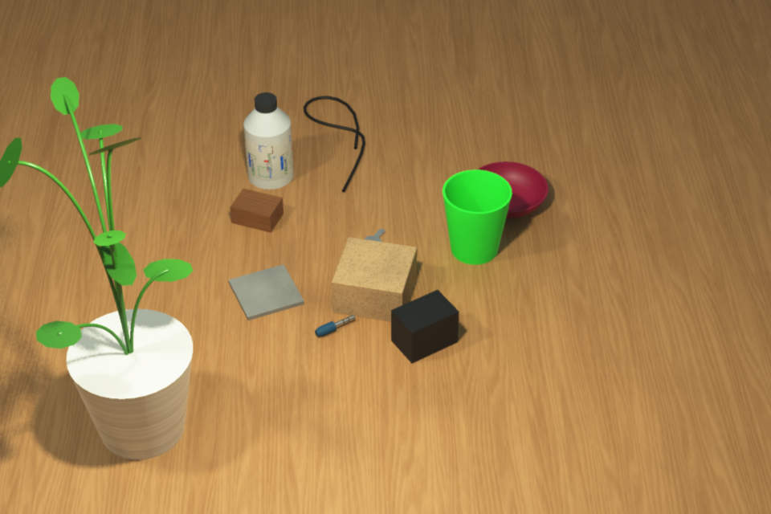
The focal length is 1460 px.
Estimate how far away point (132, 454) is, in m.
1.635
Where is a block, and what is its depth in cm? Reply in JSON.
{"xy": [424, 326], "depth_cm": 172.7}
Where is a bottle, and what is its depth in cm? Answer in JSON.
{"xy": [268, 144], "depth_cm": 195.1}
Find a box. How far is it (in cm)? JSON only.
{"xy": [373, 278], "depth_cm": 179.0}
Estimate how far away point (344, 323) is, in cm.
179.8
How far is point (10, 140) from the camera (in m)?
2.086
